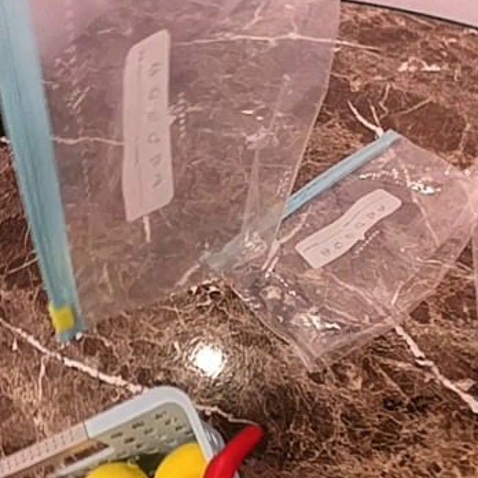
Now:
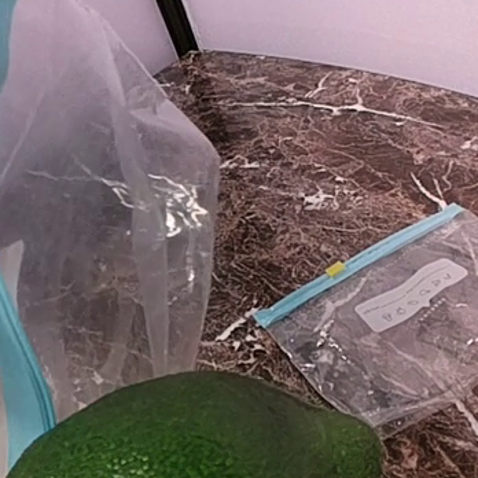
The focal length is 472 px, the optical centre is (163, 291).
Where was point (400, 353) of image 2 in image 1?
[341, 284]
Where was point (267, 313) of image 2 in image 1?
[218, 256]
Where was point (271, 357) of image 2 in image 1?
[225, 297]
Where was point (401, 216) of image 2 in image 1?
[339, 147]
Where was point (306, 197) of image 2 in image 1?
[248, 136]
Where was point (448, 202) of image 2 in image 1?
[385, 129]
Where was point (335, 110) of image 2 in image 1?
[272, 41]
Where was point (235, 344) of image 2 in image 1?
[193, 288]
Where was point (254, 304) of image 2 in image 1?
[207, 248]
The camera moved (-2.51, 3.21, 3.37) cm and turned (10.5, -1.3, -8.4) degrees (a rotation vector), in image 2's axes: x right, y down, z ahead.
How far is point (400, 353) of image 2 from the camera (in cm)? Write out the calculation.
Match in image 1: (341, 284)
Lens distortion: too large to triangulate
Depth by eye ≈ 27.7 cm
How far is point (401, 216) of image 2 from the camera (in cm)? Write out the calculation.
Match in image 1: (339, 147)
Lens distortion: too large to triangulate
Depth by eye ≈ 35.5 cm
